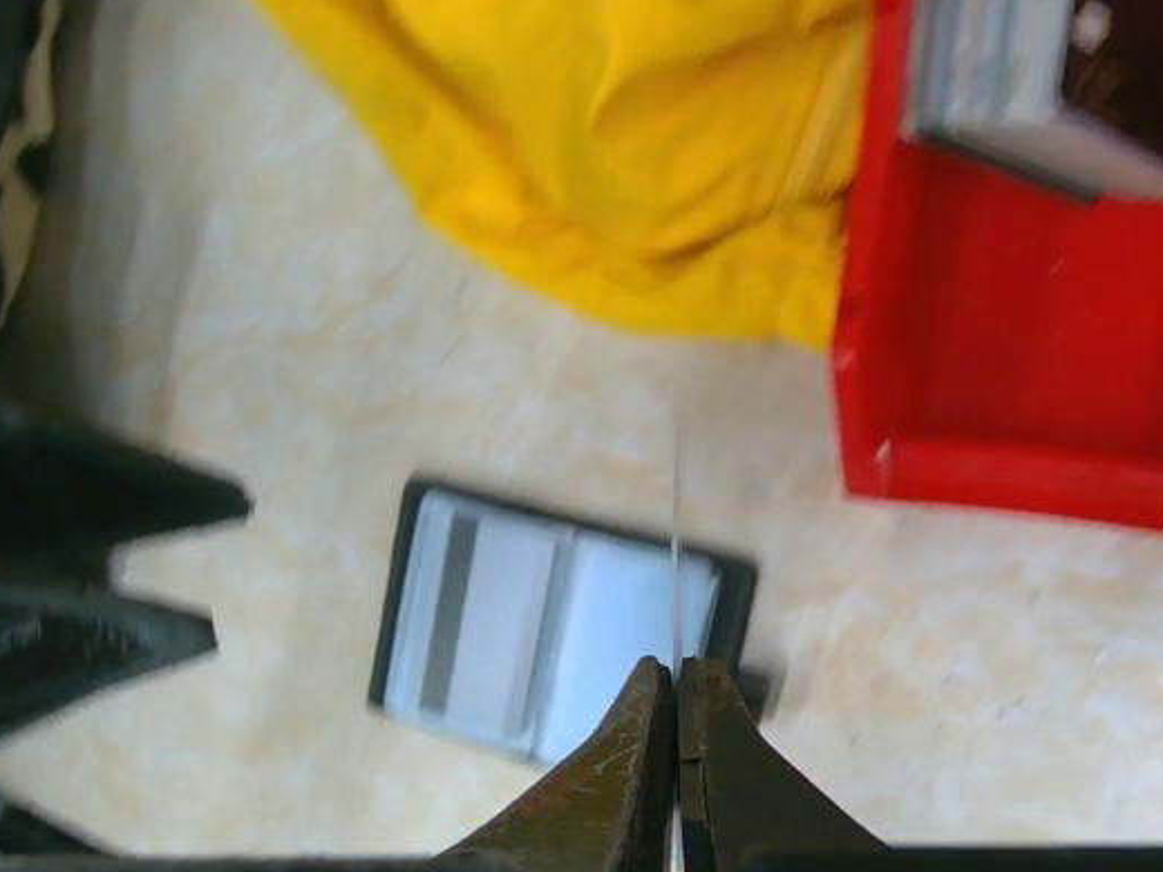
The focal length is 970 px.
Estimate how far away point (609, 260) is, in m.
0.351
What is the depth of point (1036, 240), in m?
0.338
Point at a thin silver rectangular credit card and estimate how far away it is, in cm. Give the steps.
Pixel: (533, 598)
Endpoints: (529, 756), (585, 521)
Apparent span = √((585 − 529)² + (756 − 521)²) = 242 px
Actual span ≈ 9.9 cm
Distance from the camera = focal length × actual span ÷ apparent span = 970 × 9.9 ÷ 242 = 39.7 cm
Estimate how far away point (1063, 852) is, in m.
0.034
